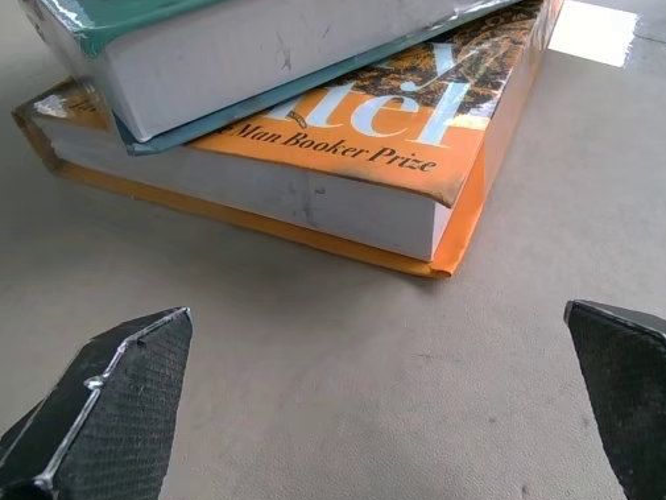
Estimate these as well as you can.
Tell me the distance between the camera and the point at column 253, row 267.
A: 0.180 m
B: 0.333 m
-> A
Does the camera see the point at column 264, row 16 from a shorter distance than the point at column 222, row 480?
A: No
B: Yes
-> A
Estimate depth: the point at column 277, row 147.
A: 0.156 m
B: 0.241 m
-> A
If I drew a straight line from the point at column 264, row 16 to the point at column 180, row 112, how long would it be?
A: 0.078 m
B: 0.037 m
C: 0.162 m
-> B
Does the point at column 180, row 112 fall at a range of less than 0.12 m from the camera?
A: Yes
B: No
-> B
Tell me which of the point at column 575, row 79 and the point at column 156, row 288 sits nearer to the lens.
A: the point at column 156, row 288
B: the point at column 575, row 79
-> A
